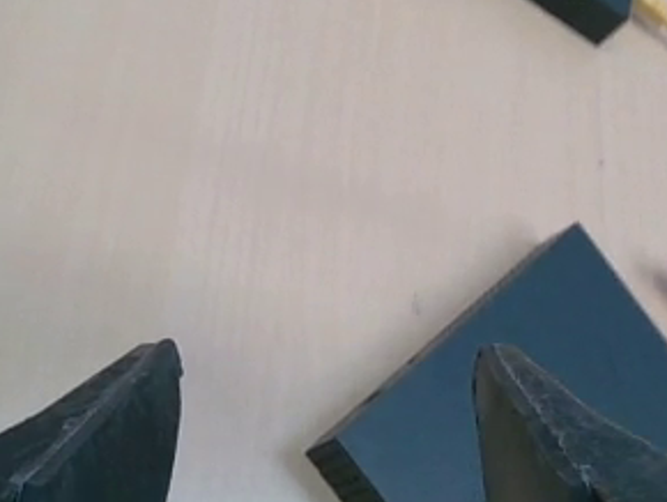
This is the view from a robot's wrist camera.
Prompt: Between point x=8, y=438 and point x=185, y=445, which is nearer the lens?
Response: Point x=8, y=438, by the look of it.

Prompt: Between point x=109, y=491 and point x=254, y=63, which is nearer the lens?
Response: Point x=109, y=491, by the look of it.

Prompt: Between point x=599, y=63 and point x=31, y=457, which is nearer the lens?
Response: Point x=31, y=457, by the look of it.

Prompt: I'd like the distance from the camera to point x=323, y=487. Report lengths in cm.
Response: Somewhere near 31 centimetres.

